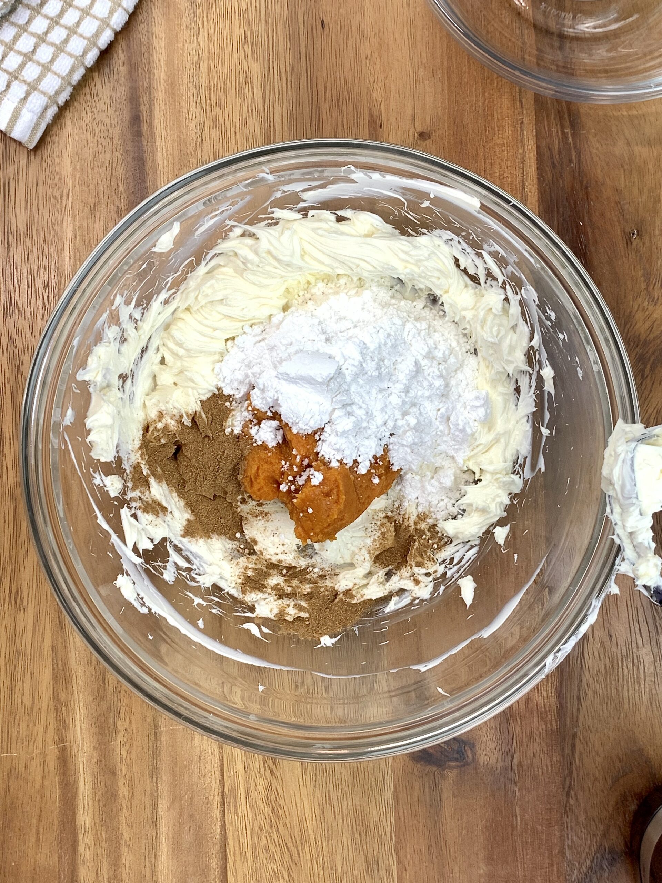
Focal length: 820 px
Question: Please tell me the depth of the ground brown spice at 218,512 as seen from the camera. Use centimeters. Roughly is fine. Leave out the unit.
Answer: 38

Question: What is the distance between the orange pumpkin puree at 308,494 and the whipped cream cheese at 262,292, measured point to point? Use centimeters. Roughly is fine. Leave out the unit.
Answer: 10

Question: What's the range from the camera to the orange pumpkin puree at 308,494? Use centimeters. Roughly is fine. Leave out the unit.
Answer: 35

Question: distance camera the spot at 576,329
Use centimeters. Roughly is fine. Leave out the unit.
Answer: 37

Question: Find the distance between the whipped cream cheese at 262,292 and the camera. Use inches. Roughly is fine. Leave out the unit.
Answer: 15

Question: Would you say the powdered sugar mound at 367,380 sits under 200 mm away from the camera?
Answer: no

